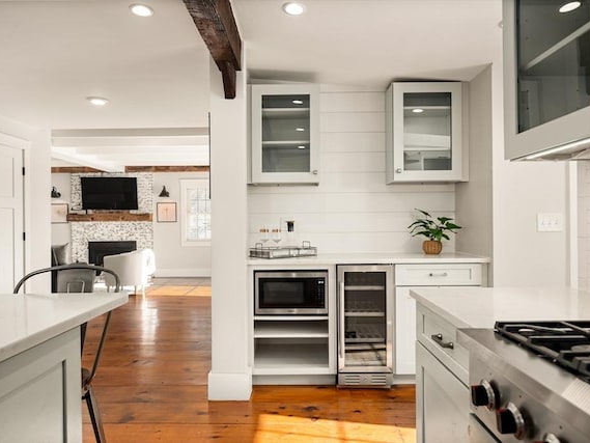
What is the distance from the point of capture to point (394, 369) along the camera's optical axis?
3.22m

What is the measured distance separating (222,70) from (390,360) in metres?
2.23

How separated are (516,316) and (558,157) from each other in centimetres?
64

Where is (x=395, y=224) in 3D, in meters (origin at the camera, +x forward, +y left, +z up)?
(3.79, -0.83, -0.03)

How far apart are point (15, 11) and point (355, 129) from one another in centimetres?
243

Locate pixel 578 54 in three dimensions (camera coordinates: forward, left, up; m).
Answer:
(1.19, -0.74, 0.43)

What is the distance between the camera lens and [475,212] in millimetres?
3422

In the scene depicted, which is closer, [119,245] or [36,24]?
[36,24]

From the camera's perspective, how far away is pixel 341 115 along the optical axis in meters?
3.78

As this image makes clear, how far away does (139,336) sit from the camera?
4.78 meters

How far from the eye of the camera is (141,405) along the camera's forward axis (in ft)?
9.71

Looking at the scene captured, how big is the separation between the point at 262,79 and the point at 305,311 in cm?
183

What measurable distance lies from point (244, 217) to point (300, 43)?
1179 millimetres

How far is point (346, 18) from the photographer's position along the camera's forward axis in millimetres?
2575

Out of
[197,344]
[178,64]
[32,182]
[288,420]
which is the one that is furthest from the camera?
[32,182]

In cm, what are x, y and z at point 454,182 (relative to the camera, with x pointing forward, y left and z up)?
(364, -127, 31)

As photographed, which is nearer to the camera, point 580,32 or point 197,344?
point 580,32

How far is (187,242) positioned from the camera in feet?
34.2

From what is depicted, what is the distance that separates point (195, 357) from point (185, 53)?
250 centimetres

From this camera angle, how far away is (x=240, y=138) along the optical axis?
2982mm

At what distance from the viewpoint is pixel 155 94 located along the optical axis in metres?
4.28

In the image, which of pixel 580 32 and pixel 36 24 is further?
pixel 36 24

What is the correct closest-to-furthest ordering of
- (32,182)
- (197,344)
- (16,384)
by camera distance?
(16,384)
(197,344)
(32,182)
